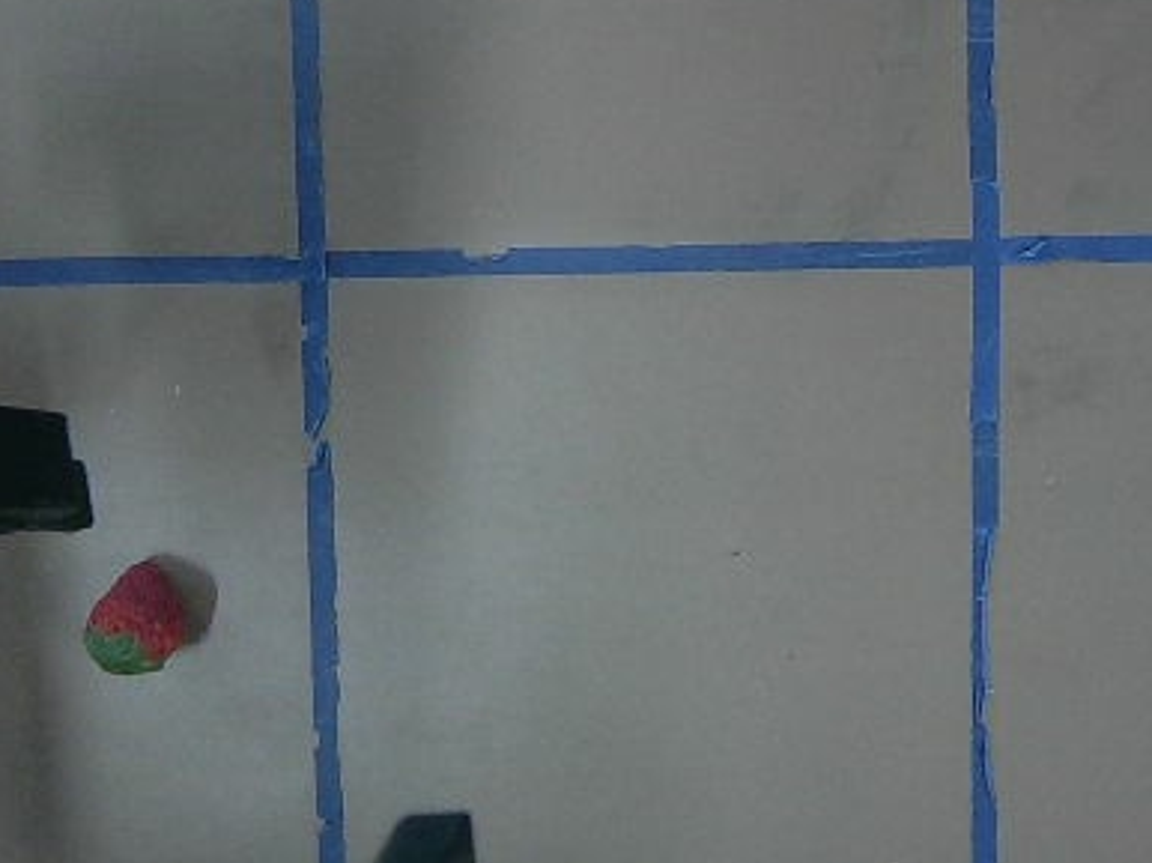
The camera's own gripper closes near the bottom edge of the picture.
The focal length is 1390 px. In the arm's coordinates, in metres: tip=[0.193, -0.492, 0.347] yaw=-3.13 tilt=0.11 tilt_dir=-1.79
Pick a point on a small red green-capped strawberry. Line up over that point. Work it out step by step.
Small red green-capped strawberry: at (138, 622)
Going straight down, the gripper lands at: (805, 501)
Error right in the picture ≈ -0.235 m
Error up in the picture ≈ -0.033 m
Picture right, in the arm's axes = (cos(yaw), sin(yaw)) = (cos(-3.13), sin(-3.13)) = (-1.000, -0.012)
Picture up, in the arm's axes = (-sin(yaw), cos(yaw)) = (0.012, -1.000)
Move = error right × picture right + error up × picture up = -0.235 × (-1.000, -0.012) + (-0.033) × (0.012, -1.000) = (0.235, 0.036) m
New position = tip + move = (0.193, -0.492) + (0.235, 0.036) = (0.428, -0.456) m
Length of the move = √(0.235² + 0.036²) = 0.238 m
Lined up to begin with (within 0.02 m)? 0.238 ≥ 0.02, so no
